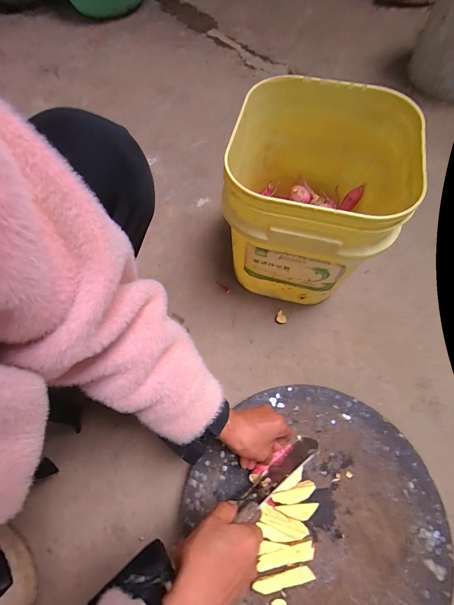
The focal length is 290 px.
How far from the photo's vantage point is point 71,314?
0.208 metres

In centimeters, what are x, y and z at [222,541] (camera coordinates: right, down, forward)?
(-0.5, 22.3, 27.2)

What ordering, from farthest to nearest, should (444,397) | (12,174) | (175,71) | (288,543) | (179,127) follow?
(175,71)
(179,127)
(444,397)
(288,543)
(12,174)

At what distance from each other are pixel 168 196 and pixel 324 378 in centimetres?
52.4

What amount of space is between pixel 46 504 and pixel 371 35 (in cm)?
148.7

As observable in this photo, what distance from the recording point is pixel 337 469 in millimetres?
430

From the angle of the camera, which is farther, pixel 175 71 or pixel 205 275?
pixel 175 71

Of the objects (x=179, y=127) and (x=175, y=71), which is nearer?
(x=179, y=127)

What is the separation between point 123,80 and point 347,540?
4.073 feet

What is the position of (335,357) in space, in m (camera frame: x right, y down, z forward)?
(0.201, 0.101, 0.538)

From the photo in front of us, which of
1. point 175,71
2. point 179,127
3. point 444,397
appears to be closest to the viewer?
point 444,397

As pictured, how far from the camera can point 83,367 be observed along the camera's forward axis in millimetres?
267

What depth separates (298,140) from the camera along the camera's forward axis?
0.517 m

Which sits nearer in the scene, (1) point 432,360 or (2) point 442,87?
(1) point 432,360

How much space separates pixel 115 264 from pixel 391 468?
473mm

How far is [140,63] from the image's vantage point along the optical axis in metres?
0.898

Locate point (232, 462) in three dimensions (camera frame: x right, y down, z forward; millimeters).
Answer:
(8, 241, 439)

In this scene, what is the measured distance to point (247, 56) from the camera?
2.931 feet

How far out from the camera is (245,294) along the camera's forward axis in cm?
59.1

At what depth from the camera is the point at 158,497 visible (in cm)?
45.5

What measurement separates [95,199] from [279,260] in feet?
0.984

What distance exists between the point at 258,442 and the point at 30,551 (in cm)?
38.7

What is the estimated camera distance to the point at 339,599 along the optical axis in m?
0.374
